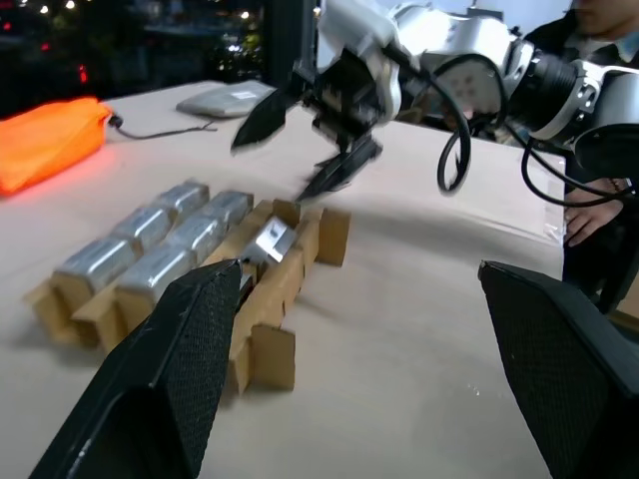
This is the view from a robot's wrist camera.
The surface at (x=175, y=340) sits 6.3 centimetres from the camera.
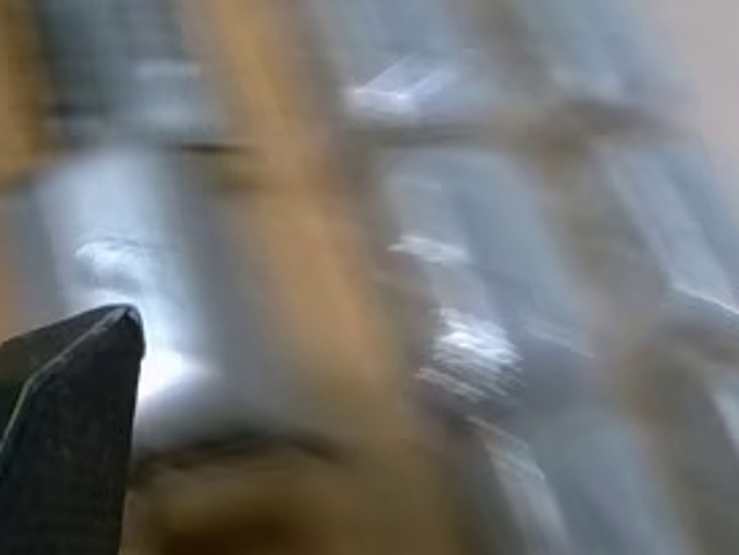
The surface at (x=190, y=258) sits 15.2 centimetres from the camera.
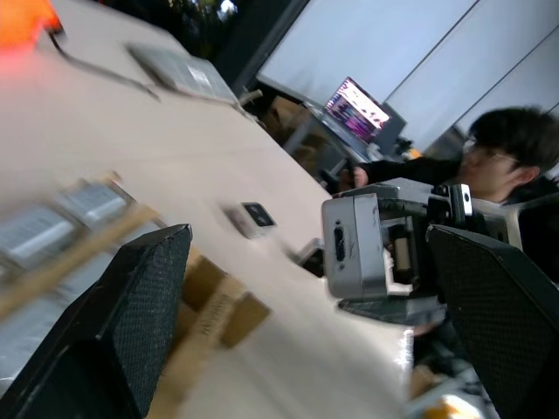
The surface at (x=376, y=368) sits 38.0 centimetres from the camera.
